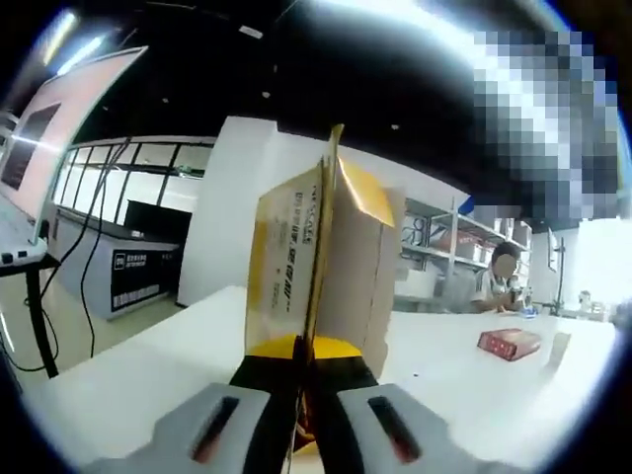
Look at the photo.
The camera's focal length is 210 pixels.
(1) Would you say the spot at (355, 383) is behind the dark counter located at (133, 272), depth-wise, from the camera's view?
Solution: no
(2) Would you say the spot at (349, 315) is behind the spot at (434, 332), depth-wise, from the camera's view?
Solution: no
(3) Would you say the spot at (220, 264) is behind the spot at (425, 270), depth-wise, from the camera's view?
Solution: no
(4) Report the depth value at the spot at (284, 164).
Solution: about 261 cm
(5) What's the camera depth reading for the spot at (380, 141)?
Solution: about 255 cm
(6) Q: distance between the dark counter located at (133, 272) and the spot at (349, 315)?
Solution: about 222 cm
